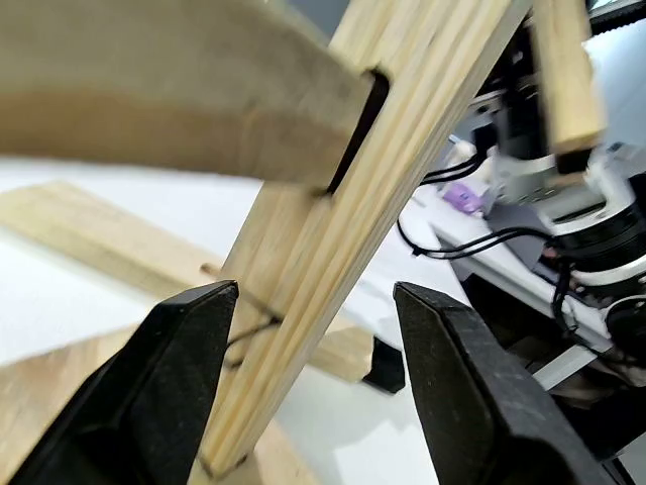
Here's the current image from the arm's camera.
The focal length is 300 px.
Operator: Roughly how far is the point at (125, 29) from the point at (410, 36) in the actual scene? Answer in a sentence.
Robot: The actual distance between the point at (125, 29) and the point at (410, 36) is close to 3.0 inches.
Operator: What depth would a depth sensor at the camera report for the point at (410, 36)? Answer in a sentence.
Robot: The estimated depth of the point at (410, 36) from the camera is 3.4 inches.
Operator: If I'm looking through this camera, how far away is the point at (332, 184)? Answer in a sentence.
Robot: Looking through the camera, the point at (332, 184) is about 3.8 inches away.
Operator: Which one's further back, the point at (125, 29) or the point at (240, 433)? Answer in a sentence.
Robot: Looking at the point at (125, 29) and the point at (240, 433), the one further back is the point at (240, 433).
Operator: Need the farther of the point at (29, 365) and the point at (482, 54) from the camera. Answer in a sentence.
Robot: Of the point at (29, 365) and the point at (482, 54), the one sitting further away is the point at (29, 365).
